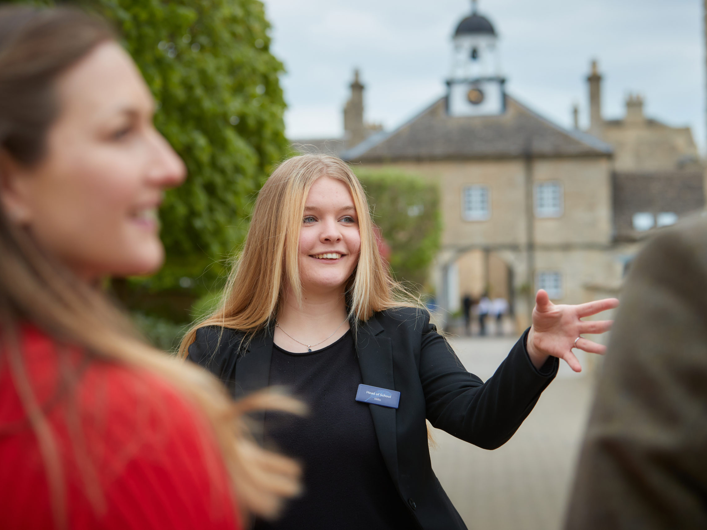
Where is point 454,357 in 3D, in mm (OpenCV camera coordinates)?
(400, 366, 2768)

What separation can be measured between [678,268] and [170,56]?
790 centimetres

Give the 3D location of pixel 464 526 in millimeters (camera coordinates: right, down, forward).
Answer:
(401, 945, 2520)

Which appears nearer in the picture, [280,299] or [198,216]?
[280,299]

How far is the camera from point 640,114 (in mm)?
51771

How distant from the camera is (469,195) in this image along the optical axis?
103ft

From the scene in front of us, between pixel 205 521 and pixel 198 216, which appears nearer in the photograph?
pixel 205 521

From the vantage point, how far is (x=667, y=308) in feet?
3.41

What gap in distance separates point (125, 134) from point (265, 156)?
889cm

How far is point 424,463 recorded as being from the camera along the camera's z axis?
2527 millimetres

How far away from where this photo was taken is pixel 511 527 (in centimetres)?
630

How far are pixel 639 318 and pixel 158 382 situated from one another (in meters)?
0.74

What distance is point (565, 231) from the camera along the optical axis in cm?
3111

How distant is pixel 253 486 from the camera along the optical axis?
1.14m

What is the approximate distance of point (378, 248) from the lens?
3.04 metres

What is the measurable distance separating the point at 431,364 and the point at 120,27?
4594mm

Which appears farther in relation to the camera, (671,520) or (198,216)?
(198,216)

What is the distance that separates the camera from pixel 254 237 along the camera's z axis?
2923mm

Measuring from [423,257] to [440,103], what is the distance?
355 inches

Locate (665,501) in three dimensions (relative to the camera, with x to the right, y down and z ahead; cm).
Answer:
(44, 34, 99)

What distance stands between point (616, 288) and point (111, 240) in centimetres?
1324

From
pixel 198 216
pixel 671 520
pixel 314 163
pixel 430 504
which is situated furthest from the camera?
pixel 198 216

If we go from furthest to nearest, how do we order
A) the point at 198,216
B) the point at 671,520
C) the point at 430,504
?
the point at 198,216 > the point at 430,504 > the point at 671,520
